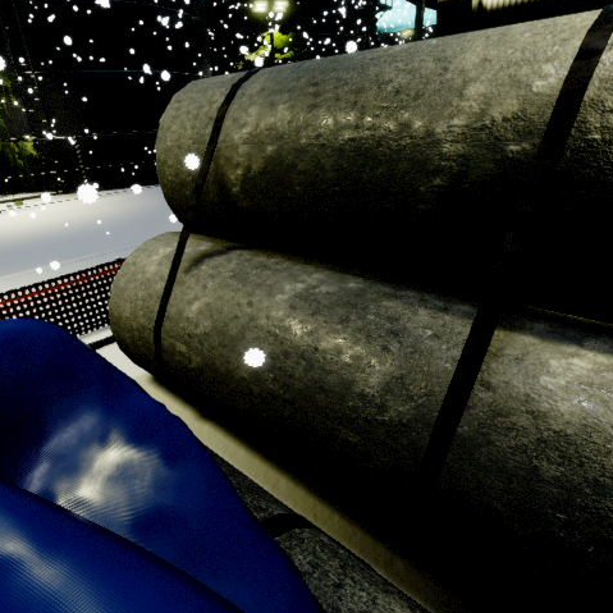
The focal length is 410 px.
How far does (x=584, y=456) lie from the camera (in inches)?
83.9

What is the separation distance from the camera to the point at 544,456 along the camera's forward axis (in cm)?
220

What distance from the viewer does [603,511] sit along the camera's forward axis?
2.02 metres

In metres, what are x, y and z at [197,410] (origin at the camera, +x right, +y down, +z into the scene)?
(-1.40, 1.33, 5.03)

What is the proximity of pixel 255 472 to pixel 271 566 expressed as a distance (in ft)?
10.1

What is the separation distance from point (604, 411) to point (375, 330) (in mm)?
1389

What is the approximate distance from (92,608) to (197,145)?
15.1 ft

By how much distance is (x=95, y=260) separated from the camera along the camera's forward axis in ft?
35.4

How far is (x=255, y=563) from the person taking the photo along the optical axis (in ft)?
3.82

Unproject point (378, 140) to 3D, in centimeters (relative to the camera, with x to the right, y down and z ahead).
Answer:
(52, -123, 326)

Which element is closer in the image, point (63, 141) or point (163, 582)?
point (163, 582)

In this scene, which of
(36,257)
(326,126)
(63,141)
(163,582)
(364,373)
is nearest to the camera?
(163,582)

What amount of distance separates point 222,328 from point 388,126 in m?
2.14

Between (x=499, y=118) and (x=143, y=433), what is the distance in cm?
277

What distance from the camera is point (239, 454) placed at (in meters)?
4.29

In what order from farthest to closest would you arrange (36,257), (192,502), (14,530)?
(36,257), (192,502), (14,530)

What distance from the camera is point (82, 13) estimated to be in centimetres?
2181

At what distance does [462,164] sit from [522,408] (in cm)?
161

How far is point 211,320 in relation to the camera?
3884 mm

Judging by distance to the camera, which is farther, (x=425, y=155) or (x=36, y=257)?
(x=36, y=257)

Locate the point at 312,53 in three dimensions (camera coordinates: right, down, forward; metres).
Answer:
(0.34, -20.64, 36.01)

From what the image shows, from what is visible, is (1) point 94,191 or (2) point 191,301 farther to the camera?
(2) point 191,301

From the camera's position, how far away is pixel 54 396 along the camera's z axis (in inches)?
69.6
